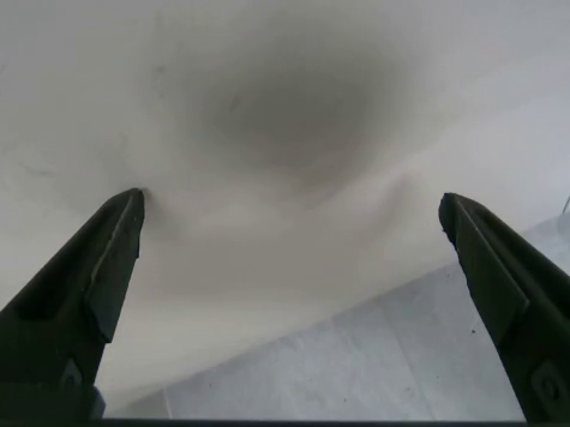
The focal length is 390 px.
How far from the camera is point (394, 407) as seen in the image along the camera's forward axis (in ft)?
2.103

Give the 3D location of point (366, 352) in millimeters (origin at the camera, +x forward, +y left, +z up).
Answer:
(675, -137, -236)

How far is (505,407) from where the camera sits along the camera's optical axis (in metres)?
0.568

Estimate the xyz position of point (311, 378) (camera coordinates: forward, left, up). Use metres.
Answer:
(0.720, -0.047, -0.301)

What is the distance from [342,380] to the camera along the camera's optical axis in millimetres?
690

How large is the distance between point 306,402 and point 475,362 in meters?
0.301

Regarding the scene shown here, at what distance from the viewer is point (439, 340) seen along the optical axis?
620 millimetres

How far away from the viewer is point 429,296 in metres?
0.636

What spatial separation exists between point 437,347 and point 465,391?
0.070 m

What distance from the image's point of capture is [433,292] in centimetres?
63.1

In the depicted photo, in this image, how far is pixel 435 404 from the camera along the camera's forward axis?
2.007 feet

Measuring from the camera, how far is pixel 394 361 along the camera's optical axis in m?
0.650

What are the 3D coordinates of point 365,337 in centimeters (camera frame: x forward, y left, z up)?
(67.8, -13.6, -21.2)

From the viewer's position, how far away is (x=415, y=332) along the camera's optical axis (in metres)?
0.639

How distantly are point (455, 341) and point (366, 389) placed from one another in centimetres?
16.9
